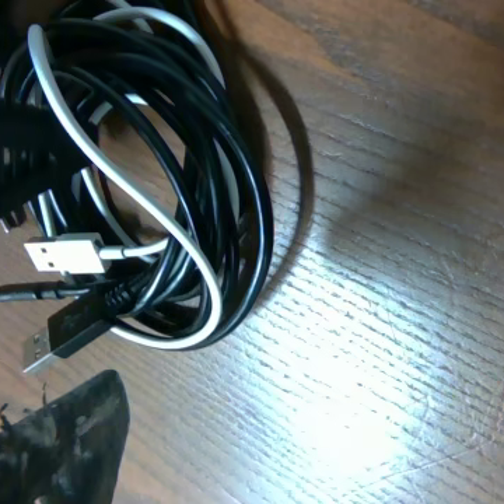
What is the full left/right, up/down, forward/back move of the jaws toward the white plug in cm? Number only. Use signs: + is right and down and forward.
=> (-8.2, -0.7, 6.4)
